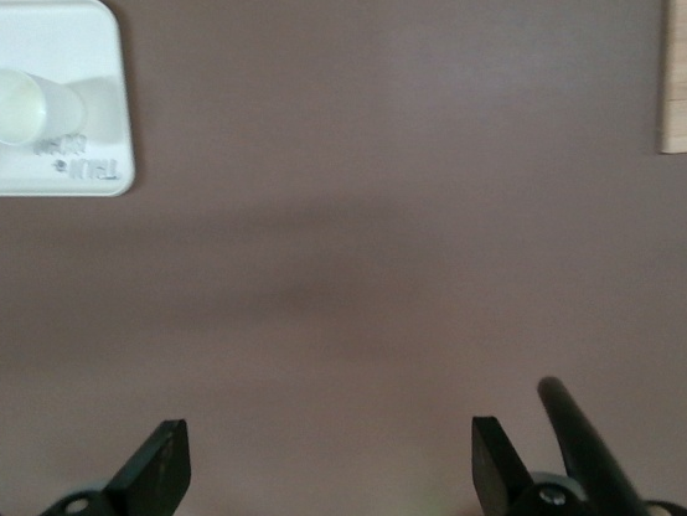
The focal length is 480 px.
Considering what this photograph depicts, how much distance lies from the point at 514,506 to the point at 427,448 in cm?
57.3

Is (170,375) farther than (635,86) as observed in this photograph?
Yes

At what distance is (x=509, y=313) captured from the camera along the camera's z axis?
0.577m

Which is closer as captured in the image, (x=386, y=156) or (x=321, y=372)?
(x=386, y=156)

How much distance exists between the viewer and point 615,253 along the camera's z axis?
545 millimetres

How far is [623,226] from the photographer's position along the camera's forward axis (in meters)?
0.537

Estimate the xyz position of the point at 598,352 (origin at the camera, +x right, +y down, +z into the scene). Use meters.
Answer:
(0.313, 0.117, 0.577)

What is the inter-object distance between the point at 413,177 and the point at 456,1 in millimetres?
192

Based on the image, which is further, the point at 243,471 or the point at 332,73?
the point at 243,471

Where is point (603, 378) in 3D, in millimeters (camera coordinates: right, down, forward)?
(324, 151, 585)

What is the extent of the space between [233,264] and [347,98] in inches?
9.59

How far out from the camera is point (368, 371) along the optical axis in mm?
617

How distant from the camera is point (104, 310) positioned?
2.092ft

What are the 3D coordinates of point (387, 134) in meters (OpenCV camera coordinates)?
(0.050, -0.140, 0.541)

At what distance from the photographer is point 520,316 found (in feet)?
1.894

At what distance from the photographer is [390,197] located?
0.559 metres

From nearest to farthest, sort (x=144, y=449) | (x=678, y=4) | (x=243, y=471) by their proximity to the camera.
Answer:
(x=144, y=449), (x=678, y=4), (x=243, y=471)

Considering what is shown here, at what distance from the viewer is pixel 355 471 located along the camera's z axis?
2.153 ft

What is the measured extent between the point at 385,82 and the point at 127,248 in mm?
377

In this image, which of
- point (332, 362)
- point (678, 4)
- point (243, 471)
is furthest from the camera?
point (243, 471)

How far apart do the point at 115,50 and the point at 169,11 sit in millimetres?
76

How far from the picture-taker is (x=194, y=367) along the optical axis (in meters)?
0.644

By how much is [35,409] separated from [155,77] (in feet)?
1.619
